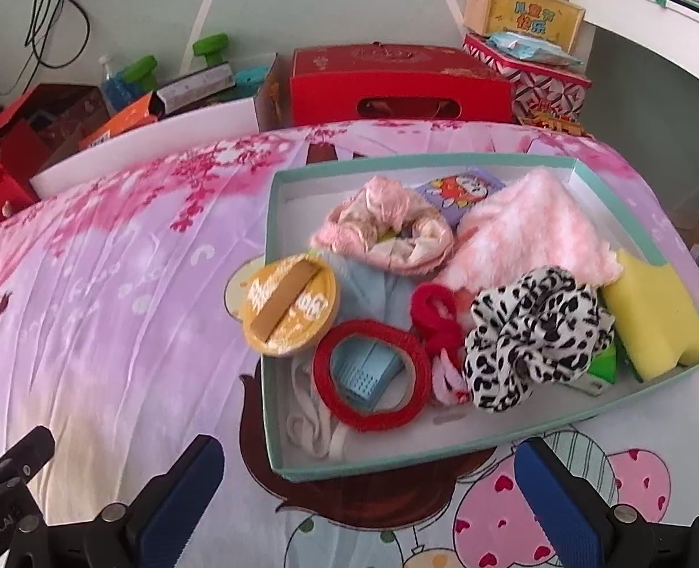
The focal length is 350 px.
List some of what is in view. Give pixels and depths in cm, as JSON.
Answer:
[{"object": "pink floral scrunchie", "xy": [383, 227], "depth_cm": 19.7}, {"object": "small red scrunchie", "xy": [434, 313], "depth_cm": 17.1}, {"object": "round gold-lidded tin", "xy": [289, 304], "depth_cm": 15.8}, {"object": "pink fluffy cloth", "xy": [531, 224], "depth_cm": 17.0}, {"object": "yellow sponge", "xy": [657, 313], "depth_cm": 13.9}, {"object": "leopard-print scrunchie", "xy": [534, 333], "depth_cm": 12.0}]

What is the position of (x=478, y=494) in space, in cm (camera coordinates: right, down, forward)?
(6.2, 9.9, 13.8)

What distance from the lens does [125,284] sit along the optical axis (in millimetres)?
247

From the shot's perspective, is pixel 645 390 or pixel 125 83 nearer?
pixel 645 390

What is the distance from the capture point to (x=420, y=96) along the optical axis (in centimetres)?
45.2

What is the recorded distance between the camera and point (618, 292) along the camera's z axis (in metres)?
0.155

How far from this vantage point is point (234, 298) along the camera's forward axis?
0.229 metres

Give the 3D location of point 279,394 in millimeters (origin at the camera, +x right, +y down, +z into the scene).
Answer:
(-36, 56, 171)

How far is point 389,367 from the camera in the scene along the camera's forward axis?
0.170 metres

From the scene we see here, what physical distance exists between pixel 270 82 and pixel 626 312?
1.794 ft

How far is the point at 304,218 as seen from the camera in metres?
0.277

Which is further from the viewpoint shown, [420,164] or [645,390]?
[420,164]

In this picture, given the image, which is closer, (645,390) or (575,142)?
(645,390)

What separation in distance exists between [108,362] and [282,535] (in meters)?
0.166

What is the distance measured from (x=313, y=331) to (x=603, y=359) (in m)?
0.156

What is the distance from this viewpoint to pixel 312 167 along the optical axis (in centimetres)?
27.9

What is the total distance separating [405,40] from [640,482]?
77.7 cm

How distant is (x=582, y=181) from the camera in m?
0.284
